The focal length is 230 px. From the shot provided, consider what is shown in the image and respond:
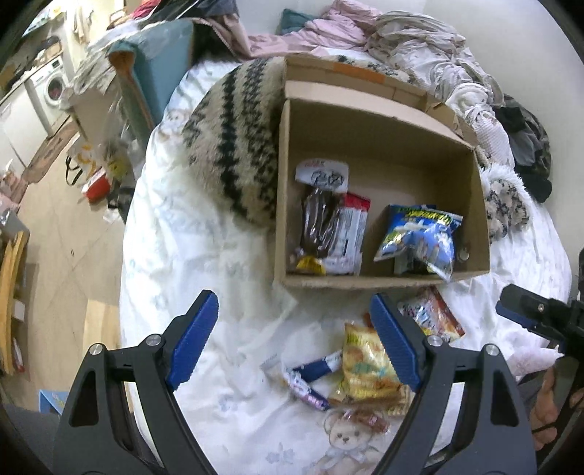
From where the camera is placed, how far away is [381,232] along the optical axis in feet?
0.967

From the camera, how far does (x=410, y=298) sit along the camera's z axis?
0.248 m

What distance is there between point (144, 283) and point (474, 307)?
1.591 feet

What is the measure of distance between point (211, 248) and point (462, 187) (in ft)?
1.210

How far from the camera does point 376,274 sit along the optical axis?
0.910ft

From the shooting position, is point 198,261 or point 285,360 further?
point 198,261

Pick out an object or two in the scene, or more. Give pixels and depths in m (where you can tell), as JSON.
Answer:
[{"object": "open brown cardboard box", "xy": [379, 281]}, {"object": "slim blue-and-white bar", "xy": [313, 369], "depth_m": 0.202}, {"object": "white bed cover", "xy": [218, 292]}, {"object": "red-and-white printed packet", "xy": [434, 318], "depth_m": 0.222}, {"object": "blue foil bag", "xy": [423, 234], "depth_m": 0.216}, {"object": "dark brown wrapped bar", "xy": [319, 223], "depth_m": 0.264}]

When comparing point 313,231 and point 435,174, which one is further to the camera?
point 435,174

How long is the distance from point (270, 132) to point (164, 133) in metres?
0.272

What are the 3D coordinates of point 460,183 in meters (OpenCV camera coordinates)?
(0.256, -0.077, 0.269)

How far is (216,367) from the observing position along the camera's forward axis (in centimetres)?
19.9

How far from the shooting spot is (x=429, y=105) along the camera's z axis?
32.2cm

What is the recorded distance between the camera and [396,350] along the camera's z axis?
7.4 centimetres

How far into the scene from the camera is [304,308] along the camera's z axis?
244 millimetres

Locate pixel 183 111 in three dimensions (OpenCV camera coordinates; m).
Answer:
(-0.243, -0.270, 0.401)

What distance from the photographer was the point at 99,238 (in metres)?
0.705

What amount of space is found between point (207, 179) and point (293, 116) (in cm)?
12.6

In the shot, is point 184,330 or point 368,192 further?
point 368,192
